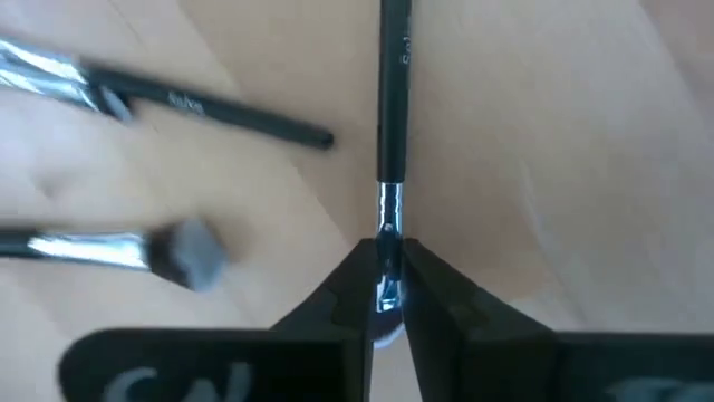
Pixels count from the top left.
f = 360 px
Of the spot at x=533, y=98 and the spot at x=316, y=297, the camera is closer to the spot at x=316, y=297.
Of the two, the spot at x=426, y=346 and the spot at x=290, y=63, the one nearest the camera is the spot at x=426, y=346.
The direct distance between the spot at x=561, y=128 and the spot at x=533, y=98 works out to 1.1 cm.
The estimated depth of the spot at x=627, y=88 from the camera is 9.1 cm.
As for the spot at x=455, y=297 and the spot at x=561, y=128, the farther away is the spot at x=561, y=128.
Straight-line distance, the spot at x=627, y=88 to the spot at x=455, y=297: 7.3 cm.
